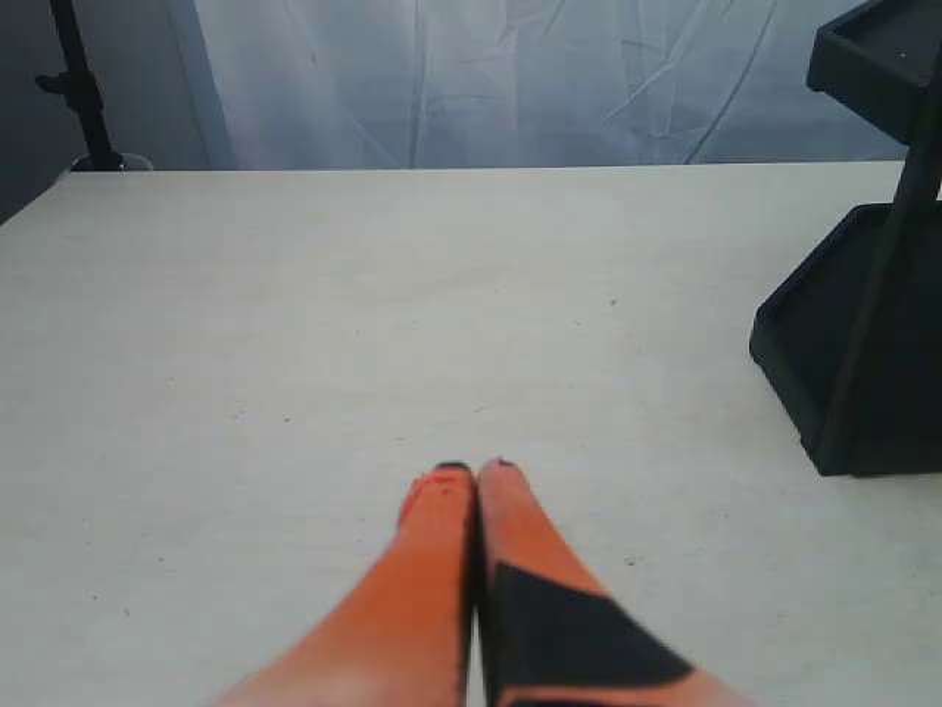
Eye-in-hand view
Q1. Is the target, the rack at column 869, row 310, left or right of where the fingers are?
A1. right

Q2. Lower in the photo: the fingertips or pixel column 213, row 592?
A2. Pixel column 213, row 592.

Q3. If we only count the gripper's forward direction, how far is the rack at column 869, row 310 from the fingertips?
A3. Roughly 19.5 cm.

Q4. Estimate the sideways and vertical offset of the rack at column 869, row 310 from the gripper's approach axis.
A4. Right: 17.1 cm, then down: 3.4 cm.

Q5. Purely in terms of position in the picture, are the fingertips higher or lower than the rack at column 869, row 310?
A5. Lower.

